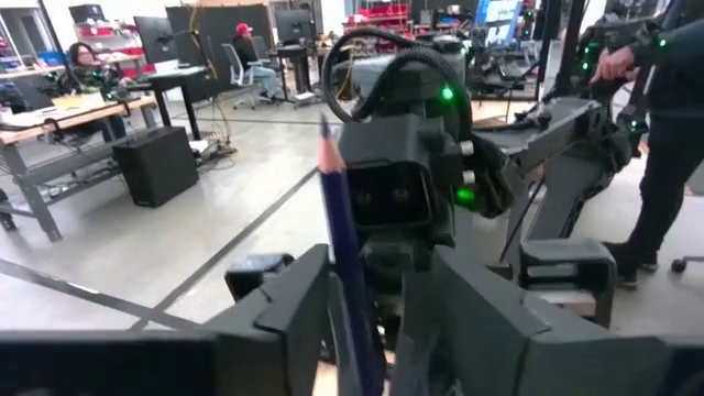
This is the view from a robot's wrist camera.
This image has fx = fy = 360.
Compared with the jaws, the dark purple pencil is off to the left.
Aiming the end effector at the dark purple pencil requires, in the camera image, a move up.
